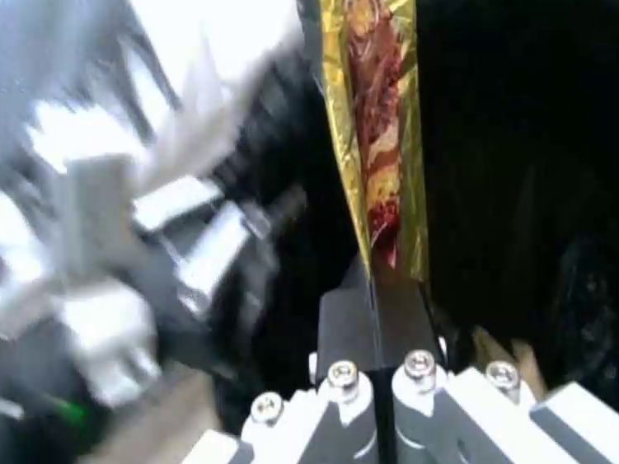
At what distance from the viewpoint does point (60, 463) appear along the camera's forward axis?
185 mm

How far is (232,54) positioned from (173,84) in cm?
8.4

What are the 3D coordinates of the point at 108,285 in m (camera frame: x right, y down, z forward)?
(-0.090, 0.018, 0.192)

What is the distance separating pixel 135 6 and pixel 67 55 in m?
0.090

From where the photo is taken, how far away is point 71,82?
50.2 cm

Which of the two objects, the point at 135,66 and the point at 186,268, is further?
the point at 135,66

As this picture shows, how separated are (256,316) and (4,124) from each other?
0.437 metres

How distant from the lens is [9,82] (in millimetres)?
487

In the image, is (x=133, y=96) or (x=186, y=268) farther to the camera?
(x=133, y=96)

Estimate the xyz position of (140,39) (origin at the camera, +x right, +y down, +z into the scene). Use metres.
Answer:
(-0.209, -0.180, 0.514)

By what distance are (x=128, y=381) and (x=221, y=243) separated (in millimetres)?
61

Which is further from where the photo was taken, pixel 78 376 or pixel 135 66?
pixel 135 66

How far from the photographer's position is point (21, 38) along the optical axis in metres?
0.485

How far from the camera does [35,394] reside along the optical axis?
17.6cm

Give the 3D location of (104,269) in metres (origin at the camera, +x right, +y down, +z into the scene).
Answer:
(-0.091, 0.012, 0.190)

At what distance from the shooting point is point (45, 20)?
0.489 metres

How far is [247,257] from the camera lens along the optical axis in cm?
21.8

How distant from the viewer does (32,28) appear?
48.7cm

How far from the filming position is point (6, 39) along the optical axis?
19.01 inches

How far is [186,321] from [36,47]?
438 millimetres
